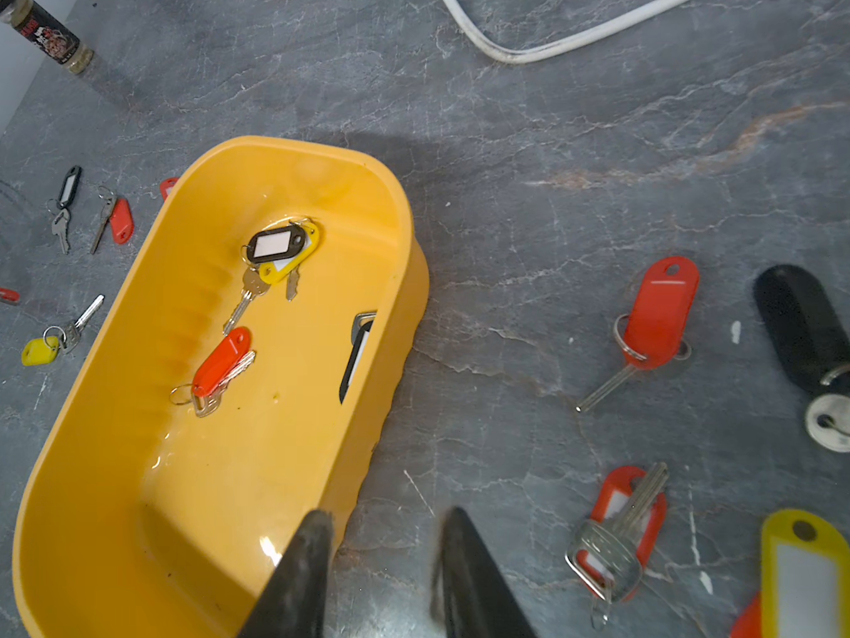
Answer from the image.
1. If this photo were mirrored by mistake, on which side of the yellow tag located at (807, 571) would the red tag located at (657, 320) appear, left or right?
A. left B. right
B
2. In a 180-degree rotated copy of this photo, is the gripper to the left of the black-tagged key located at (812, 344)?
A. yes B. no
B
3. From this camera angle, which side of the red tag located at (657, 320) should you avoid searching to find the black-tagged key located at (812, 344): right or left?
A. left B. right
A
4. Once the picture is rotated 180 degrees, which would have the smaller top-origin y pixel value, the yellow tag located at (807, 571) or the red tag located at (657, 320)?
A. the red tag B. the yellow tag
B
5. If you read the photo like a line of English text, does the yellow tag located at (807, 571) come after or before the middle?
A. after B. before
A
